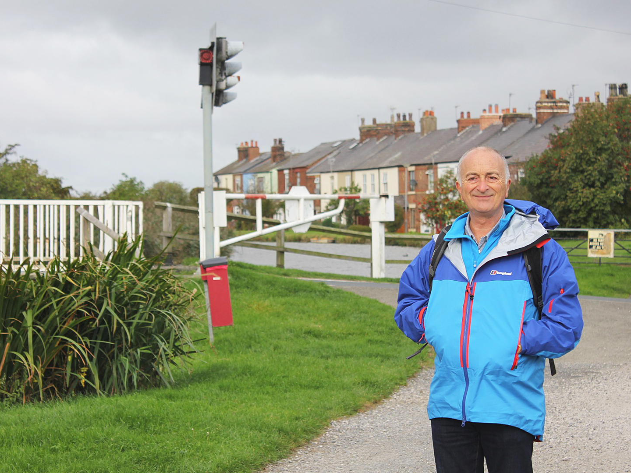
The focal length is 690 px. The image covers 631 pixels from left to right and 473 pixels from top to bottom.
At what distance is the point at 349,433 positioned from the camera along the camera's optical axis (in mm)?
5207

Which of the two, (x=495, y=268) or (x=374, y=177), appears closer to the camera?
(x=495, y=268)

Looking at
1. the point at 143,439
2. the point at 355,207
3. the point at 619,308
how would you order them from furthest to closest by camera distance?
the point at 355,207
the point at 619,308
the point at 143,439

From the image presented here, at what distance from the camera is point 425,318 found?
2.94 m

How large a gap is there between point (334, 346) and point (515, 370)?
543 centimetres

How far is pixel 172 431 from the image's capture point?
4724 millimetres

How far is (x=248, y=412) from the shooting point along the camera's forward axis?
207 inches

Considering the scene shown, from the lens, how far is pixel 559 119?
51.2 metres

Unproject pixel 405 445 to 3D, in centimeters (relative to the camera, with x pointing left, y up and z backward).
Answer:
(-65, -149, -498)

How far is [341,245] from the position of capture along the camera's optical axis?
45.9 metres

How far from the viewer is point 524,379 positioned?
108 inches

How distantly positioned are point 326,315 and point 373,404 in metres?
3.99

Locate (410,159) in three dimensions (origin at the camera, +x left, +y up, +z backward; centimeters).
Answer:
(-798, 649, -5839)

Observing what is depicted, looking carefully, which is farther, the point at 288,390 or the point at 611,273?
the point at 611,273

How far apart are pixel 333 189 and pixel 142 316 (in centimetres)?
6089

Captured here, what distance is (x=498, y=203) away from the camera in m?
2.96

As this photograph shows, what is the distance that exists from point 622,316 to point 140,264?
26.9 ft

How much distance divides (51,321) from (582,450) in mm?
4070

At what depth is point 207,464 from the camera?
4.21 m

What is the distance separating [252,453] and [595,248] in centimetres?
1802

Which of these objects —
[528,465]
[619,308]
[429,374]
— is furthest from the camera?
[619,308]

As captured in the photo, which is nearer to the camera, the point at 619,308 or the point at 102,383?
the point at 102,383

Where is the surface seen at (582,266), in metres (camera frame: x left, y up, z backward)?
(-7.75, -0.89, -20.47)
